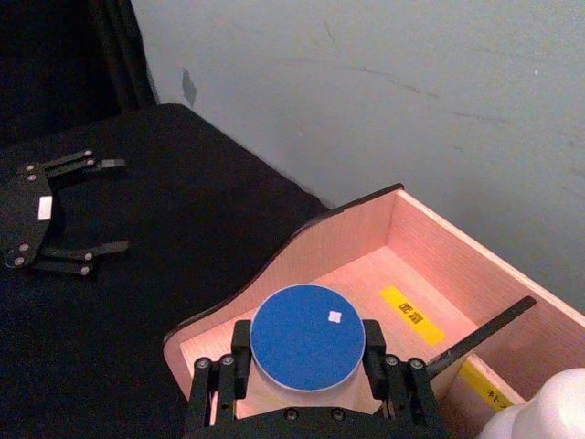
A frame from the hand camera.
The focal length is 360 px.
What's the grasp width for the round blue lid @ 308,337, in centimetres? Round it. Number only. 5
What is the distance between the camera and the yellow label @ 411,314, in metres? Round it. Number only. 0.24
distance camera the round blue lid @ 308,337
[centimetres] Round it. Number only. 15
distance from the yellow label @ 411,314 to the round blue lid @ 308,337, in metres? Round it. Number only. 0.12
